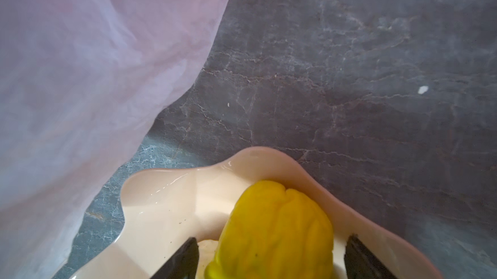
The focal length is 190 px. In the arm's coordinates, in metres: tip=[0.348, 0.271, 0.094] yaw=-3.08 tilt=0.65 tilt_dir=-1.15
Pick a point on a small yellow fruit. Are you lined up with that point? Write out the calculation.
Small yellow fruit: at (274, 270)
Going straight down, the gripper lands at: (266, 250)
Gap right in the image ≈ 0.006 m
Gap up in the image ≈ -0.003 m
Image right, in the arm's axes = (cos(yaw), sin(yaw)) = (cos(-3.08), sin(-3.08)) = (-0.998, -0.062)
Image up, in the arm's axes = (-sin(yaw), cos(yaw)) = (0.062, -0.998)
Move = gap right × image right + gap up × image up = 0.006 × (-0.998, -0.062) + (-0.003) × (0.062, -0.998) = (-0.006, 0.003) m
Target = tip + move = (0.348, 0.271) + (-0.006, 0.003) = (0.342, 0.274) m
Length of the move = √((-0.006)² + 0.003²) = 0.007 m
Lined up (within 0.02 m)? 0.007 < 0.02, so yes
